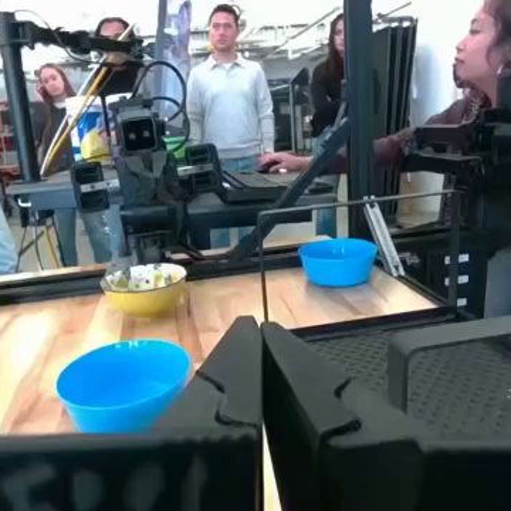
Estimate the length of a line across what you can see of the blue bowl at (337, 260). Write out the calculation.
Actual size: about 12.4 cm
Edge pixels: (301, 262), (372, 262)
Size in pixels = 372 - 301 = 71 px
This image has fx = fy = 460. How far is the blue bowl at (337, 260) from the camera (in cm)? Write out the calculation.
Distance from the camera = focal length * actual size / size in pixels = 460 * 12.4 / 71 = 80.3 cm
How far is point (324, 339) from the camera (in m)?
0.61
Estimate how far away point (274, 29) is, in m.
3.44
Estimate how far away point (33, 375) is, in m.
0.56
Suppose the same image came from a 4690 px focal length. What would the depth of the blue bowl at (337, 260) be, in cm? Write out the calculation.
Distance from the camera = focal length * actual size / size in pixels = 4690 * 12.4 / 71 = 819.1 cm
